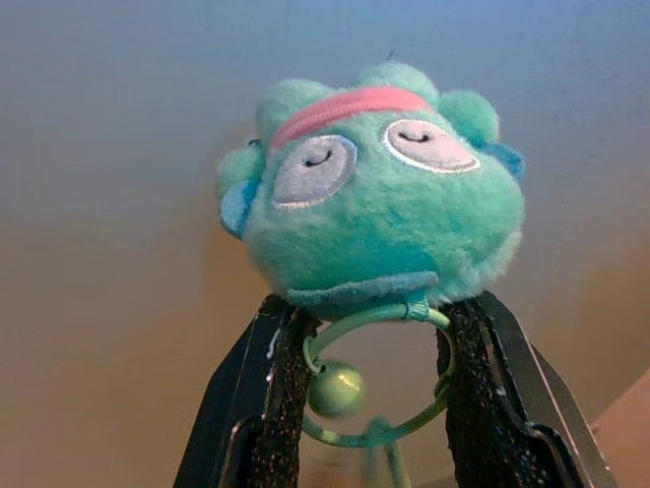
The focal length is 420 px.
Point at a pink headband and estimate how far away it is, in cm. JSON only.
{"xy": [346, 105], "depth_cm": 10.6}
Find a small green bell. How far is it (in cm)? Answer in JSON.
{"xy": [335, 391], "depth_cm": 9.7}
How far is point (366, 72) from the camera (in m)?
0.132
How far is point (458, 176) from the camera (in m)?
0.086
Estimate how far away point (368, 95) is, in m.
0.108
